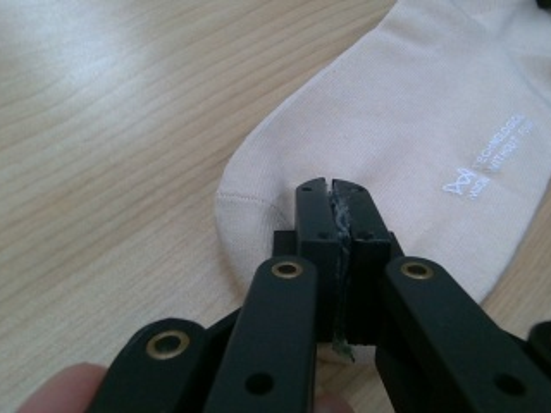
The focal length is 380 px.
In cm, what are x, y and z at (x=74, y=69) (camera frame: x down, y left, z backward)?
(-5.4, 7.8, -14.9)

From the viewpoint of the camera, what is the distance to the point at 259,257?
94mm

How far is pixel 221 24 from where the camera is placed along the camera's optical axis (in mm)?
170

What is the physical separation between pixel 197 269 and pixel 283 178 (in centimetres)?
3.6

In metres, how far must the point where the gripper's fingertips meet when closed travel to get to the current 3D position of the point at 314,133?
0.031

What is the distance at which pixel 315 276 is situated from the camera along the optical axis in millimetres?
69

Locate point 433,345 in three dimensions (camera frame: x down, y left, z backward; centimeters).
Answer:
(2.0, -2.2, -5.2)

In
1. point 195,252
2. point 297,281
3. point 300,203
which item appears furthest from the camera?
point 195,252

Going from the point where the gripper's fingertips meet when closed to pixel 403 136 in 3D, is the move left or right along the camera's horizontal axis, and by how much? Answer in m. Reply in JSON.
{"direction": "right", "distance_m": 0.030}

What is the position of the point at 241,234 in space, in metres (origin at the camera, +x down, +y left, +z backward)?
(0.007, 0.008, -0.097)

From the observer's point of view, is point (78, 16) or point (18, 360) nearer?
point (18, 360)

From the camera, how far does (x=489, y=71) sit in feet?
0.514

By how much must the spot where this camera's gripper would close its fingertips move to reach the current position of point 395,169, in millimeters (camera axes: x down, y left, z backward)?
(-20, -24, -6)

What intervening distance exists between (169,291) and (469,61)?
0.153m

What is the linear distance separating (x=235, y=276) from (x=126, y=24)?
12.8cm

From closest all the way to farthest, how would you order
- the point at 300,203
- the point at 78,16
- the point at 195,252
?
the point at 300,203
the point at 195,252
the point at 78,16

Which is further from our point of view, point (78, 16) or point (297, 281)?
point (78, 16)

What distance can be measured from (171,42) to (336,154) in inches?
3.76

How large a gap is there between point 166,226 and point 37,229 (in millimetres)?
37

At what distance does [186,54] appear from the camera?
0.158 metres

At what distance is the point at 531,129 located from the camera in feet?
0.473

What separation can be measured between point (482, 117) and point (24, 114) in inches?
6.66

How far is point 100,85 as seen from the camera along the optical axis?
14.6cm

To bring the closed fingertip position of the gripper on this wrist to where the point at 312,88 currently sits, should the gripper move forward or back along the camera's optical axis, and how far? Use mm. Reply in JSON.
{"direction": "forward", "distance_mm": 21}

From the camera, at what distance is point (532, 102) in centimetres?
15.2

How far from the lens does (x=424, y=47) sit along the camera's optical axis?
159mm

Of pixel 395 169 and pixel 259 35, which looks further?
pixel 259 35
